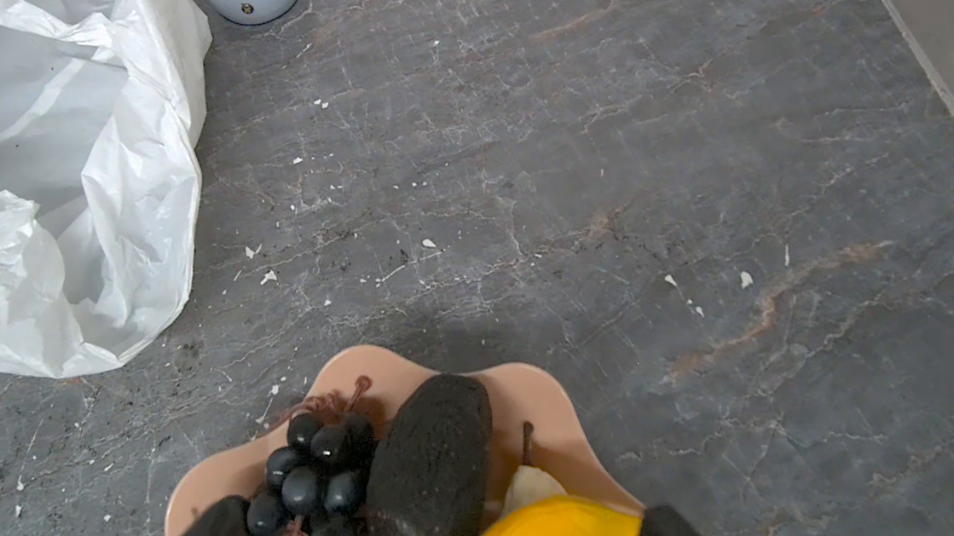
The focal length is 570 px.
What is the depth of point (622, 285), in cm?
37.6
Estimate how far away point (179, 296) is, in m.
0.353
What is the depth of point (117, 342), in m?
0.339
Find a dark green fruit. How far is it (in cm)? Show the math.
Position in the image: (429, 473)
Edges: (370, 475), (484, 489)
Size in pixels = √((484 − 370)² + (489 − 475)²) = 115 px
Actual size ≈ 4.8 cm
Depth = focal length × actual size ÷ size in pixels = 570 × 4.8 ÷ 115 = 23.8 cm
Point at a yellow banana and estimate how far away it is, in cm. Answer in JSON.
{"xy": [565, 533], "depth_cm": 21.9}
